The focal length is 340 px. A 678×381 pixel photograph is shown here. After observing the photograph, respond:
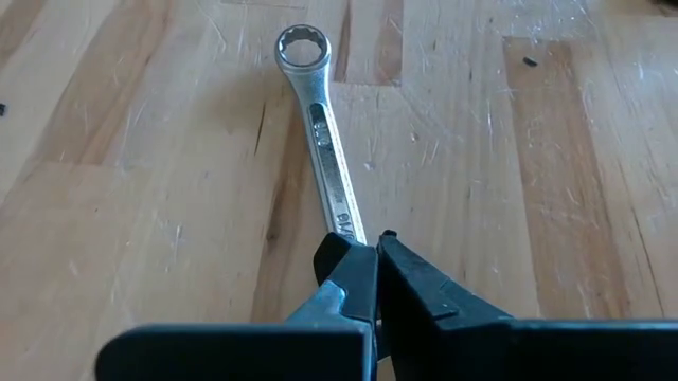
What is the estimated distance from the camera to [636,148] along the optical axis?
0.341ft

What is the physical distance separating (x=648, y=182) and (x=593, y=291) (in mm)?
40

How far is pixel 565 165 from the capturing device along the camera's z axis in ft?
0.332

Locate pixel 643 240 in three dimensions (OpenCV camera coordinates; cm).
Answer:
(8.3, 1.4, 9.4)

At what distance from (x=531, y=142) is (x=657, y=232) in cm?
4.2

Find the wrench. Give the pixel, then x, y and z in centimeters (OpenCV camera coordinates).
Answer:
[319, 127], at (-0.7, -1.9, 10.0)

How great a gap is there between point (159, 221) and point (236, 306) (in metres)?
0.031

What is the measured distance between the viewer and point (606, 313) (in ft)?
0.282

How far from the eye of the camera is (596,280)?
3.54 inches

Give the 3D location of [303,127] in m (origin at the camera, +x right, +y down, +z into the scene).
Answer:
(-0.013, -0.019, 0.104)

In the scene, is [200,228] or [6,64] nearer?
[200,228]

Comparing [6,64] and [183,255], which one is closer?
[183,255]

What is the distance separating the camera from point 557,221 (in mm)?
96

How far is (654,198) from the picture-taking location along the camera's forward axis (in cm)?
9.9

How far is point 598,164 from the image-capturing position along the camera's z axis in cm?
10.2

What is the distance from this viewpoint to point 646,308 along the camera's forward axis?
0.286 feet

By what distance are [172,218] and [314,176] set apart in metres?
0.040
